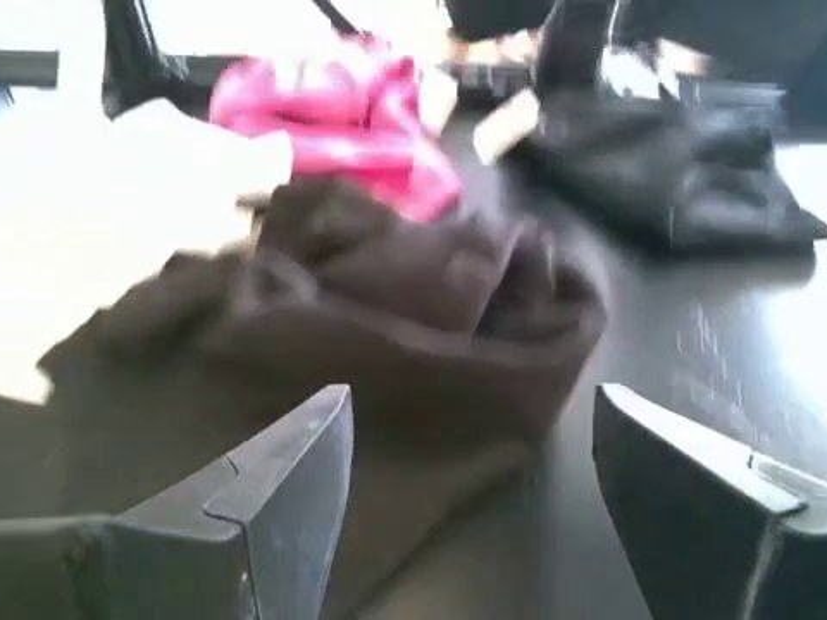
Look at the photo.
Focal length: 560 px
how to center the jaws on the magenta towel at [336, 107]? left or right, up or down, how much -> Left 6.4 centimetres; up 5.3 centimetres
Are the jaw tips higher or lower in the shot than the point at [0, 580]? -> Higher
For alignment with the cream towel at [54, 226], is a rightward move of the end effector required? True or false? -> False
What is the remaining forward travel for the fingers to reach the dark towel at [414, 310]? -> 10.1 centimetres
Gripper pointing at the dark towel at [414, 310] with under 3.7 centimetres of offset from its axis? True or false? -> True
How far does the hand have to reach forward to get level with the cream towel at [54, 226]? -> 17.2 centimetres
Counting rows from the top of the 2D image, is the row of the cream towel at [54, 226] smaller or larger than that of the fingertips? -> Smaller
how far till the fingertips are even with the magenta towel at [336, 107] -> 28.2 centimetres
